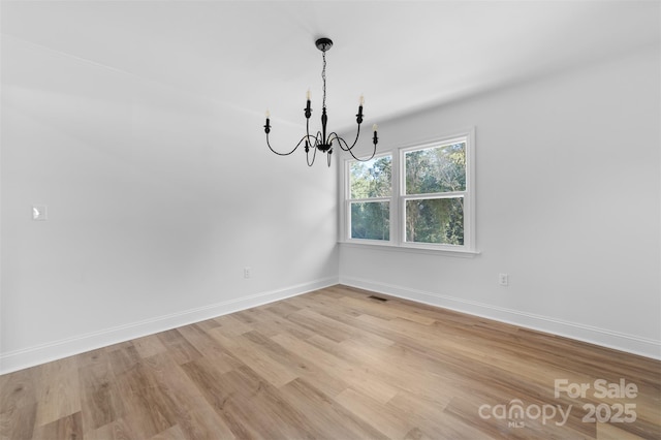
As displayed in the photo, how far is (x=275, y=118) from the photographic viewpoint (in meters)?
3.69

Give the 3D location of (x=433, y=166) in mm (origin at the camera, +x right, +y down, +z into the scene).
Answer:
(1304, -675, 3520)

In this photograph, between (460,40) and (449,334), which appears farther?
(449,334)

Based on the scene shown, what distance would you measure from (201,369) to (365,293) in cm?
240

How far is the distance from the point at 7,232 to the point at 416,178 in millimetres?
3956

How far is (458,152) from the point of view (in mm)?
3299

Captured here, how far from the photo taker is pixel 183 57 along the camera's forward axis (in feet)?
7.52

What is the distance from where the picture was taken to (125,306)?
2.56 metres

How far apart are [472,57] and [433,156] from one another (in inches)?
52.3

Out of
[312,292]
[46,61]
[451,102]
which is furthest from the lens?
[312,292]

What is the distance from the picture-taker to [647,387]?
1830 millimetres

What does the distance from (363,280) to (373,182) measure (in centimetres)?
151

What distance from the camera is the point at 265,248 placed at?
362 cm

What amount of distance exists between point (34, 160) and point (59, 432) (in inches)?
75.9

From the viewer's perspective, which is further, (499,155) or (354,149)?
(354,149)

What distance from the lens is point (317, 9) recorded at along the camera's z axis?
5.86 feet

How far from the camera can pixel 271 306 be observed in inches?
137

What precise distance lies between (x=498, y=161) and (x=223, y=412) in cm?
327

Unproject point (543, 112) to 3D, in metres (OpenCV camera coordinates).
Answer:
(2.05, -1.04, 2.67)

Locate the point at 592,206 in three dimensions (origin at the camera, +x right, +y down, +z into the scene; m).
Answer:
(2.31, -0.12, 2.44)

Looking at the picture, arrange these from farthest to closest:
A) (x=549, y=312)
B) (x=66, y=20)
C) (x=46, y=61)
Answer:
(x=549, y=312) > (x=46, y=61) > (x=66, y=20)

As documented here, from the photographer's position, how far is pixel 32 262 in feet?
7.04

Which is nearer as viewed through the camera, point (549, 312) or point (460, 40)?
point (460, 40)
